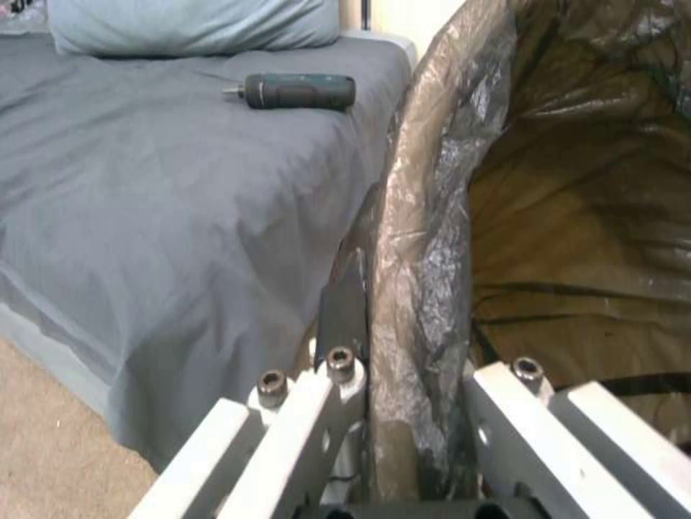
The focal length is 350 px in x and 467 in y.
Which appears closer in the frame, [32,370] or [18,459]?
[18,459]

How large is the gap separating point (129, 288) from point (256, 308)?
11.6cm

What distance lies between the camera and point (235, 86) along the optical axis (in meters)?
0.616

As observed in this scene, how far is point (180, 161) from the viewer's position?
0.426 metres

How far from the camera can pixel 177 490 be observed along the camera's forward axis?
72 millimetres

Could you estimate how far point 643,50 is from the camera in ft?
0.471

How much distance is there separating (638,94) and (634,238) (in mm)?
79

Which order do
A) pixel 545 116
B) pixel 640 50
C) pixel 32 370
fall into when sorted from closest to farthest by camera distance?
pixel 640 50 < pixel 545 116 < pixel 32 370

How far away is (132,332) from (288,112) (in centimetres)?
34.2

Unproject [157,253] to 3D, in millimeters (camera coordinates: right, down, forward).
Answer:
(-168, -7, 319)

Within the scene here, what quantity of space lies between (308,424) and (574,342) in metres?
0.206

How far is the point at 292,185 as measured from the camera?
1.433 ft

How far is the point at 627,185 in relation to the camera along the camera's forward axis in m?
0.199

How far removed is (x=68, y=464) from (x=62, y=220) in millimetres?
299

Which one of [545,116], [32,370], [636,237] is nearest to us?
[545,116]

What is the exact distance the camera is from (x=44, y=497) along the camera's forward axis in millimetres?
460

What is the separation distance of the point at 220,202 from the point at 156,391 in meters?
0.150

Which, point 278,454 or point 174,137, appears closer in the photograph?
point 278,454

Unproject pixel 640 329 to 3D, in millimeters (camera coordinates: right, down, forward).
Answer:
(185, 30, 216)

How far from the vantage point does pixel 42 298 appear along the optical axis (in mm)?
314

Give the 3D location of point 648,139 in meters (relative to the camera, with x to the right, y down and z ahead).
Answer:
(0.158, -0.048, 0.179)

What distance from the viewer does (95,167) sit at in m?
0.421

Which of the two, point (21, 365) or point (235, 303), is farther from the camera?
point (21, 365)
